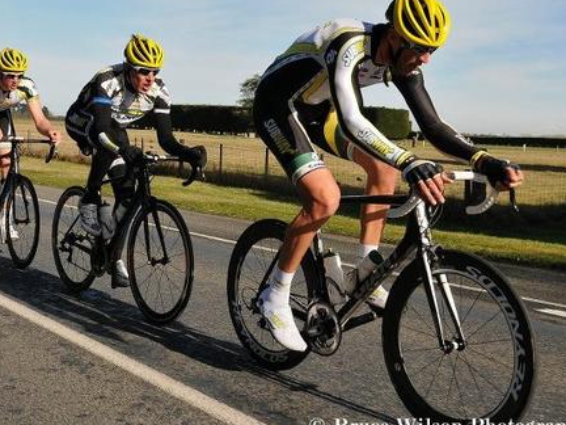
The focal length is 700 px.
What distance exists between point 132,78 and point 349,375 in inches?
111

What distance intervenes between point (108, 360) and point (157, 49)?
91.9 inches

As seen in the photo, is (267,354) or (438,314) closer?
(438,314)

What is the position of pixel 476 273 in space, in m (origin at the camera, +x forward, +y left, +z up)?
(3.21, -0.87, -0.27)

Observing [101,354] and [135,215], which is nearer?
[101,354]

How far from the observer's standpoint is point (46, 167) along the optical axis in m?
25.6

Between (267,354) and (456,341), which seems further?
(267,354)

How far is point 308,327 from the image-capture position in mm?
4000

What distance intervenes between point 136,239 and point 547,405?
10.1ft

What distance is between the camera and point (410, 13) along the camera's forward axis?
3.31 metres

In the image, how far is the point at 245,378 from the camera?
4124 millimetres

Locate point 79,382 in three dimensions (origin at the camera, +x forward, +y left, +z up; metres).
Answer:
(3.93, 1.16, -0.97)

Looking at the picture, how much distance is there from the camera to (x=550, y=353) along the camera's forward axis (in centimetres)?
506

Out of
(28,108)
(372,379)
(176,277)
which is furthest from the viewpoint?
(28,108)

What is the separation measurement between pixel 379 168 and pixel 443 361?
1.20 metres

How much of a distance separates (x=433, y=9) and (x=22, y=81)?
18.0ft

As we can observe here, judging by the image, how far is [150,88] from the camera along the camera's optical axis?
5556mm

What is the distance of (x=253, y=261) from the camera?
14.4 ft

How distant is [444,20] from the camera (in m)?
3.34

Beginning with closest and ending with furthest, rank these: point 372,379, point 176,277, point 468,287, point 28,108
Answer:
point 468,287 → point 372,379 → point 176,277 → point 28,108

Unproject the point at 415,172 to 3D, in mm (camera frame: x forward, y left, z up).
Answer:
(3212, -603, 182)

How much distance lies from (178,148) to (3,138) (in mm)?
2917

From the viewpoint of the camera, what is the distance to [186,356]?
4479 mm
